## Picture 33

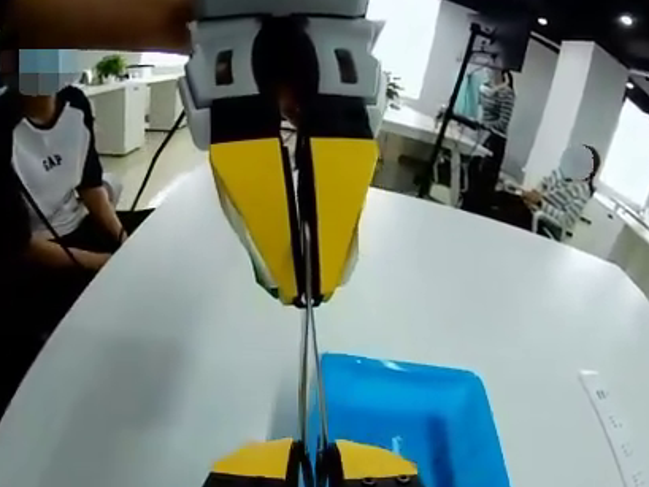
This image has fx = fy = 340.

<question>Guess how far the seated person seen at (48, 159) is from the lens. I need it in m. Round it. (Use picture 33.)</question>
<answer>roughly 0.57 m</answer>
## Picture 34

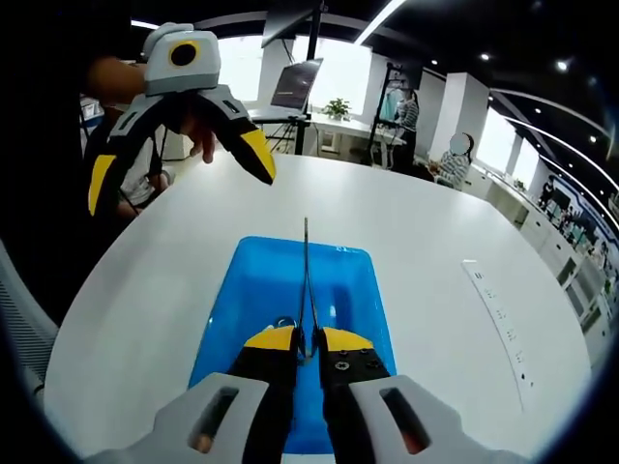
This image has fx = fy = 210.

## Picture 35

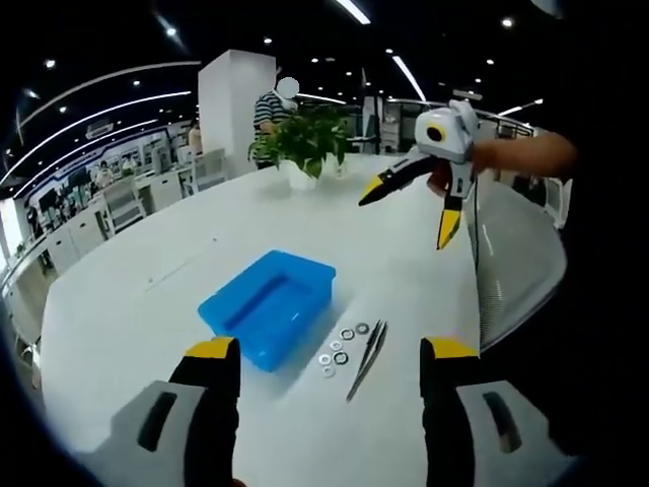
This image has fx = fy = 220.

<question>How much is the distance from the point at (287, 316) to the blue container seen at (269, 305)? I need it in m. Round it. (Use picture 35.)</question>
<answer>roughly 0.04 m</answer>
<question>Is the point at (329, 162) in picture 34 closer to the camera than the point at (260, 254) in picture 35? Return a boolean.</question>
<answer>false</answer>
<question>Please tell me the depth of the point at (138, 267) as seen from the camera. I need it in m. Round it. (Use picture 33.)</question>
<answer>roughly 0.32 m</answer>
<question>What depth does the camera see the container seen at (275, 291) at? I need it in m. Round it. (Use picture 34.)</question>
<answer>roughly 0.20 m</answer>
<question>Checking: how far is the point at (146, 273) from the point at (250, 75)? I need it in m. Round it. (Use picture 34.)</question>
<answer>roughly 4.37 m</answer>
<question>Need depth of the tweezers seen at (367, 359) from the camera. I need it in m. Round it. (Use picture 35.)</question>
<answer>roughly 0.23 m</answer>
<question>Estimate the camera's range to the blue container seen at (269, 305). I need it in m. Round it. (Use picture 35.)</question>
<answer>roughly 0.31 m</answer>
